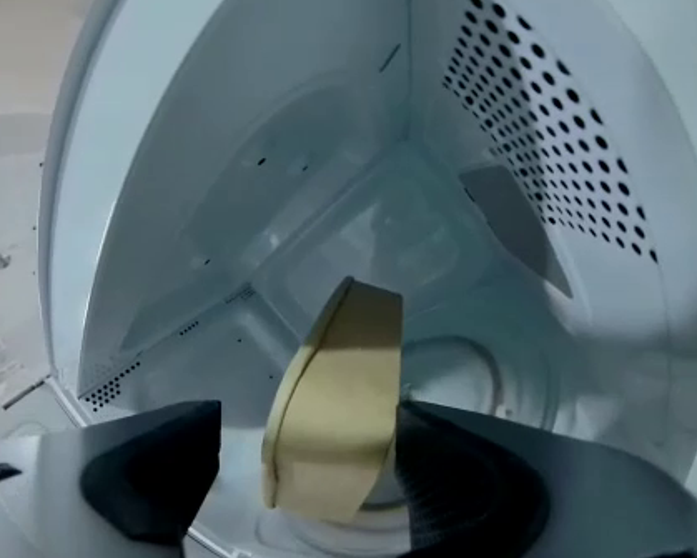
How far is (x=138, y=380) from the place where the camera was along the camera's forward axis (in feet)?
0.559

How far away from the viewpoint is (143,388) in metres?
0.170

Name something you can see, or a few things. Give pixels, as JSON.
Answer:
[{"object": "food container", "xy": [335, 405]}, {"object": "glass turntable", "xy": [509, 375]}]

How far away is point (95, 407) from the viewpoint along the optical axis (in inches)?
4.91

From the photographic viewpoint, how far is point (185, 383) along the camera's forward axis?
0.211 m

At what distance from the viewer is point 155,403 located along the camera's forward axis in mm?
172

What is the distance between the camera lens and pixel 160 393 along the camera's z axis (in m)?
0.182

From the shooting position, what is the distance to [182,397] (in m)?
0.198
